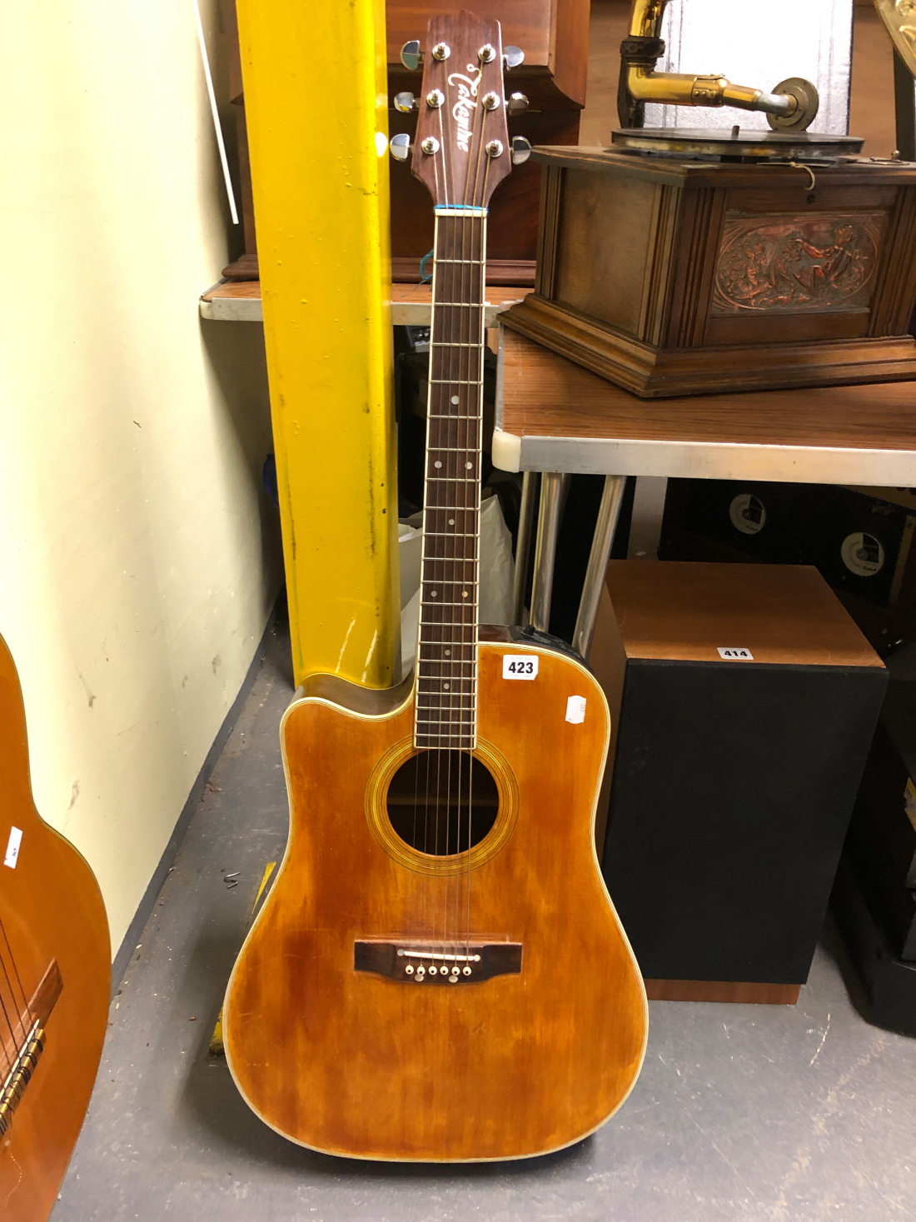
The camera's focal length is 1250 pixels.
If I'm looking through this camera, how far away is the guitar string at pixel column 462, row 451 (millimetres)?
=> About 1179 mm from the camera.
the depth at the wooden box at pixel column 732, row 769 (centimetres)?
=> 134.5 cm, roughly.
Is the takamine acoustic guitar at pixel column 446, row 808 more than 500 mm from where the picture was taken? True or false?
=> true
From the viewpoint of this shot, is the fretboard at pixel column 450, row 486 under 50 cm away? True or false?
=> false
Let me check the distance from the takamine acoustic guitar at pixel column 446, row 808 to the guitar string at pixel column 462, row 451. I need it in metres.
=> Looks like 0.349 m.
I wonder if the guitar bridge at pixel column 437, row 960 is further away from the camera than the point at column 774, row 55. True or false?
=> false
